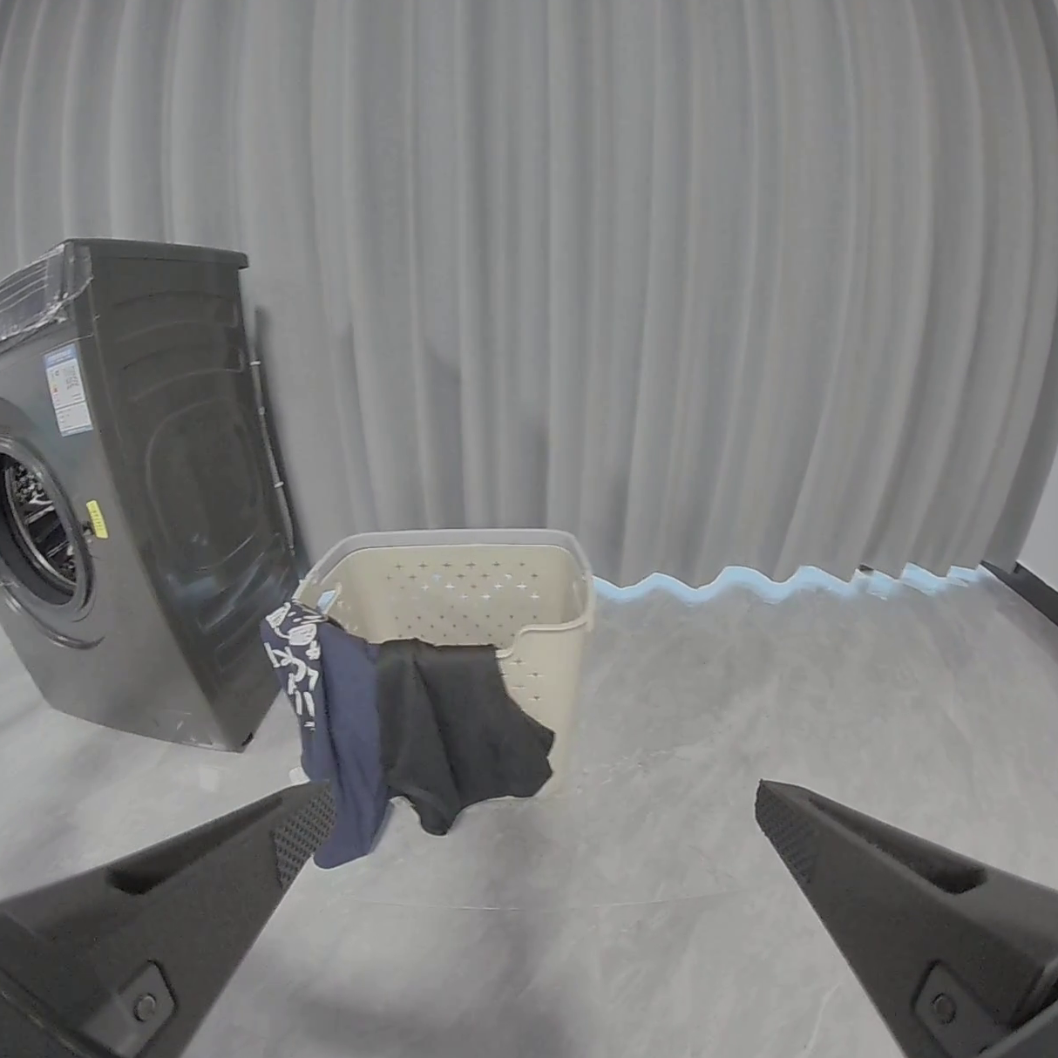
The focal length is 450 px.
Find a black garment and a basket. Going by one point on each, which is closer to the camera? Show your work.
Black garment: at (459, 742), depth ≈ 51.7 cm
Basket: at (506, 589), depth ≈ 73.9 cm
Compare the depths: 51.7 < 73.9
Closer to the camera: black garment
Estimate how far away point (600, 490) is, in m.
1.04
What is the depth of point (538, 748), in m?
0.56
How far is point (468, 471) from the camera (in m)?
0.98
